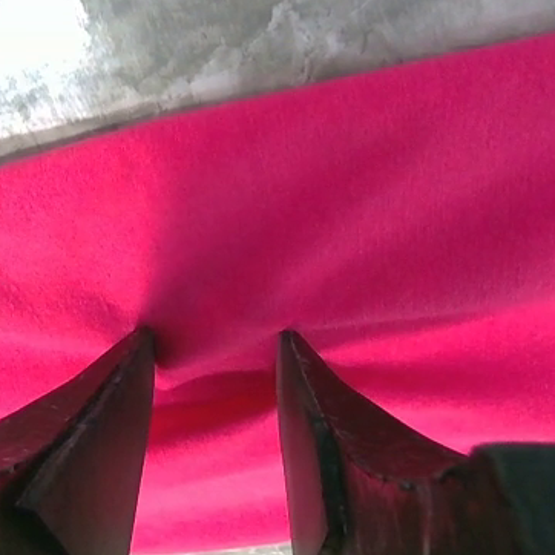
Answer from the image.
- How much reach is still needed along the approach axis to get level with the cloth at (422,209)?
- The cloth at (422,209): 0.6 centimeters.
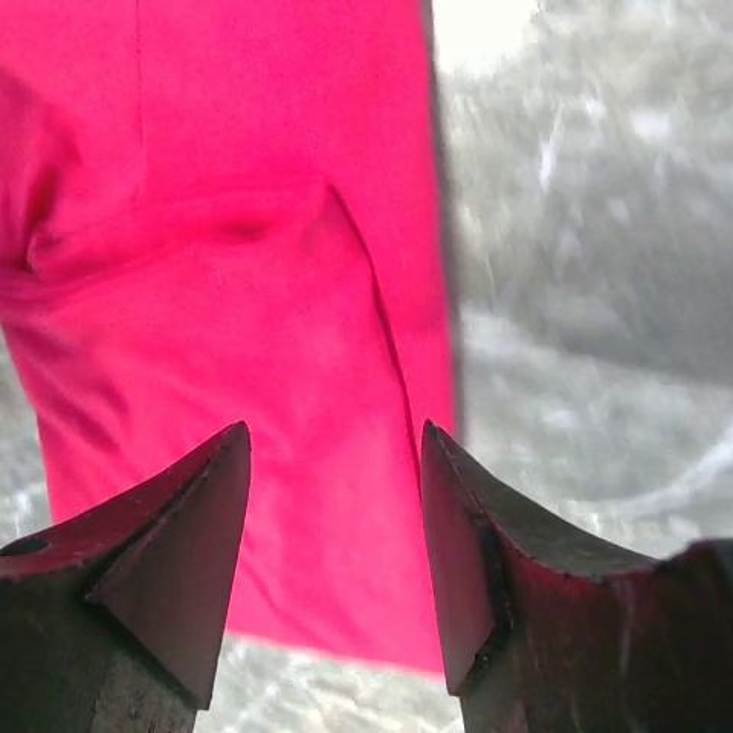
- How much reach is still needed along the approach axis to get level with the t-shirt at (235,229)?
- The t-shirt at (235,229): 5.9 centimeters.
